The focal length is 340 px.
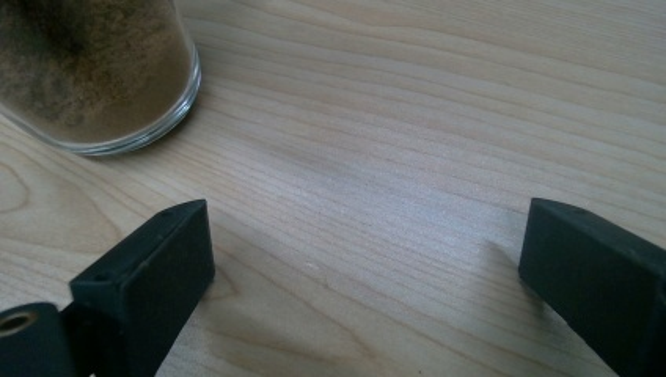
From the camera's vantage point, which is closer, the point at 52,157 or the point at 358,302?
the point at 358,302

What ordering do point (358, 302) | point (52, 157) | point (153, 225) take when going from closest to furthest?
1. point (153, 225)
2. point (358, 302)
3. point (52, 157)

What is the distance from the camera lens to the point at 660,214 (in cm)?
10.7

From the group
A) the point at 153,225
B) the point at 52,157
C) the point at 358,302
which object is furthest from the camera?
the point at 52,157

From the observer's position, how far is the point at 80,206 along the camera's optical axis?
4.24 inches

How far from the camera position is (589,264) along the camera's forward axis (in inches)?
2.59

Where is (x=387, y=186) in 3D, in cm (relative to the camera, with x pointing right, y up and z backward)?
(1.8, 0.1, -11.1)

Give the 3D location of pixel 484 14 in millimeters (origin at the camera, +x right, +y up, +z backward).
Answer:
(68, 78, -150)

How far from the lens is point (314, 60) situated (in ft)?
0.45

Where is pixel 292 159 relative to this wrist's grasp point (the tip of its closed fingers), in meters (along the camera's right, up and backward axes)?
(-0.022, 0.018, -0.004)

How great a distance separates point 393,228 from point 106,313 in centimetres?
7.5

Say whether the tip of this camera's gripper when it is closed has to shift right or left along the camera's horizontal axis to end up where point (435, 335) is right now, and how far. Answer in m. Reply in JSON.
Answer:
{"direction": "right", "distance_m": 0.019}

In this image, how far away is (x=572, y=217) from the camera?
72mm

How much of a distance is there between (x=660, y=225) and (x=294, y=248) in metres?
0.11

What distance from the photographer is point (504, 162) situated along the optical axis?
11.5cm

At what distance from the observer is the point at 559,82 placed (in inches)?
5.19

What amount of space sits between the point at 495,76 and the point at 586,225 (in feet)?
0.28

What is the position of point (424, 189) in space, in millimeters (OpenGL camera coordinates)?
(30, 0, -111)

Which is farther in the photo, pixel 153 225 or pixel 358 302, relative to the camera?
pixel 358 302

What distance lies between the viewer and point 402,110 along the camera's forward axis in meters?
0.13

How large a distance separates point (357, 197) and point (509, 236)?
48mm

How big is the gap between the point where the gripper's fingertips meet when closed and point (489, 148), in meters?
0.05

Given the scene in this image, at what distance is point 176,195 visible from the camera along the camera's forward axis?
0.11 m

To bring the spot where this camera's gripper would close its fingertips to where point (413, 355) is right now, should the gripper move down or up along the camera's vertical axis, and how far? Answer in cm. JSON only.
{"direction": "down", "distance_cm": 3.5}

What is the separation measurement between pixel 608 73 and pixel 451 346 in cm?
12.6

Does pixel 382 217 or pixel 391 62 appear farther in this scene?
pixel 391 62

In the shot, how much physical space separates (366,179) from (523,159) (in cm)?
5.5
